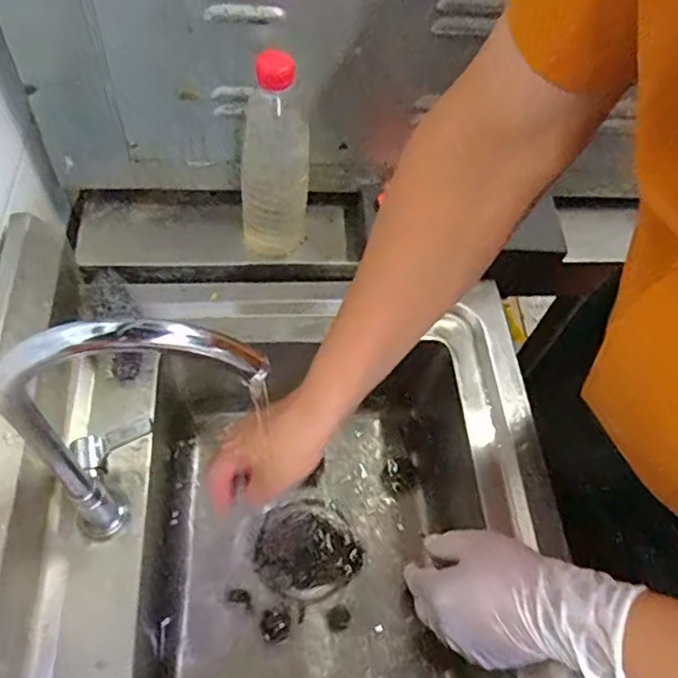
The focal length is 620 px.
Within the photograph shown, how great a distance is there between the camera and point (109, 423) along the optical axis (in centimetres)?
58.3

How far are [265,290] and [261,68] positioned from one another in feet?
0.798

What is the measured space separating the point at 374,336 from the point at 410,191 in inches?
4.30

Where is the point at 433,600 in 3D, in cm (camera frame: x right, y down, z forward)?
(7.2, 20.0, 47.2)

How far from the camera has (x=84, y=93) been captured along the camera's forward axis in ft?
2.007

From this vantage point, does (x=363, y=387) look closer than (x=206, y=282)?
Yes

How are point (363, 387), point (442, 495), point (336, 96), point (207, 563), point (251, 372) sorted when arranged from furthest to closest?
point (442, 495) > point (207, 563) > point (336, 96) > point (363, 387) > point (251, 372)

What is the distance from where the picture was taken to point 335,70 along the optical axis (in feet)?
1.917

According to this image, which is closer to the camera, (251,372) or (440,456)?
(251,372)

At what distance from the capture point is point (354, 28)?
0.554 meters

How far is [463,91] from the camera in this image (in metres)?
0.413

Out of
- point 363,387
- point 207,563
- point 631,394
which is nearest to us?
point 631,394

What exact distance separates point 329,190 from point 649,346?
436mm

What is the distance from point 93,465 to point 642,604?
422mm

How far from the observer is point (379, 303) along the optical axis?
0.461m

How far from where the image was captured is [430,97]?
623 mm

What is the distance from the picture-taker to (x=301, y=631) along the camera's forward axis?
2.146 feet

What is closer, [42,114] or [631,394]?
[631,394]

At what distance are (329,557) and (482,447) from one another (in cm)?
21.7

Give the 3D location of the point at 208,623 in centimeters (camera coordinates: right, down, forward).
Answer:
(-13.8, 30.0, 65.2)

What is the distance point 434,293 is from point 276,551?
1.251ft

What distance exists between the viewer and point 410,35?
562 millimetres

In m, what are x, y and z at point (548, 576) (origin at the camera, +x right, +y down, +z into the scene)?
(0.141, 0.159, 0.414)
